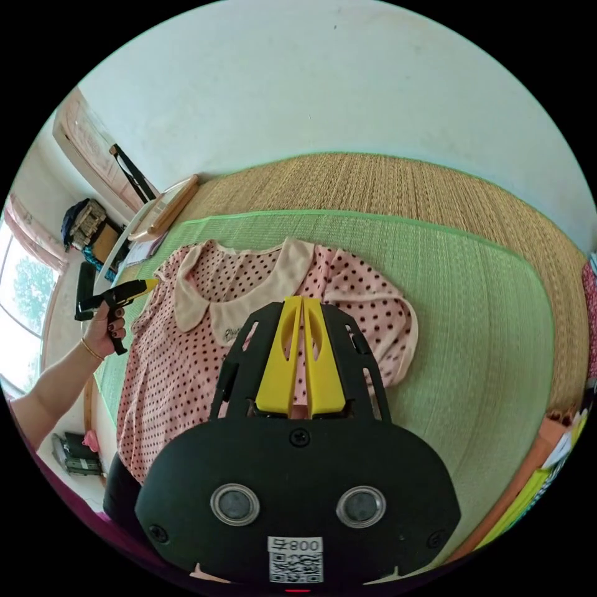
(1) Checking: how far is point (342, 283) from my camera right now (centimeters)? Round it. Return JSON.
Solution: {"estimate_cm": 24}
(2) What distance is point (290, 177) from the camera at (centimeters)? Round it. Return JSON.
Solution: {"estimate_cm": 44}
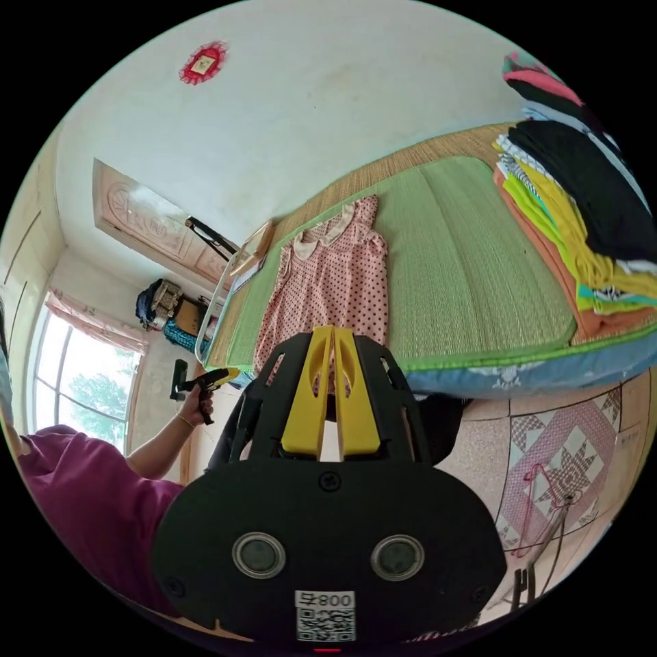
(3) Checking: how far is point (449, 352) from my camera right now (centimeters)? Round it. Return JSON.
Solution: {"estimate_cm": 32}
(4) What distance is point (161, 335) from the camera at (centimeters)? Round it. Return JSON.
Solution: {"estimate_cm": 273}
